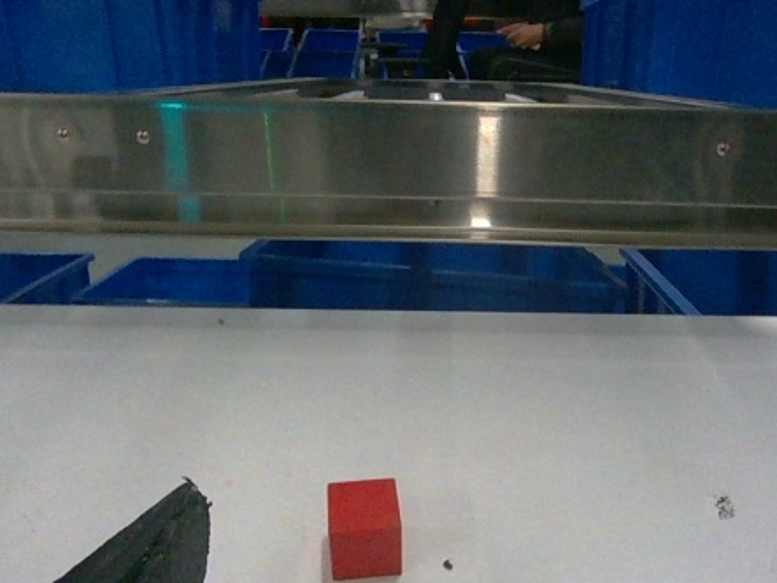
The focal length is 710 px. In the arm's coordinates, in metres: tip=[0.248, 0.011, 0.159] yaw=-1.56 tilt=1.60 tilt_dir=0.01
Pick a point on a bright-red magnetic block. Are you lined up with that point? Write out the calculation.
Bright-red magnetic block: at (363, 518)
Where the gripper would land, going straight down: below the picture
Error right in the picture ≈ -0.044 m
Error up in the picture ≈ 0.183 m
Picture right, in the arm's axes = (cos(yaw), sin(yaw)) = (cos(-1.56), sin(-1.56)) = (0.011, -1.000)
Picture up, in the arm's axes = (-sin(yaw), cos(yaw)) = (1.000, 0.011)
Move = error right · picture right + error up · picture up = -0.044 · (0.011, -1.000) + 0.183 · (1.000, 0.011) = (0.183, 0.046) m
New position = tip + move = (0.248, 0.011) + (0.183, 0.046) = (0.431, 0.057) m
Distance to move = √(0.183² + 0.046²) = 0.189 m
Lined up (within 0.02 m)? 0.189 ≥ 0.02, so no
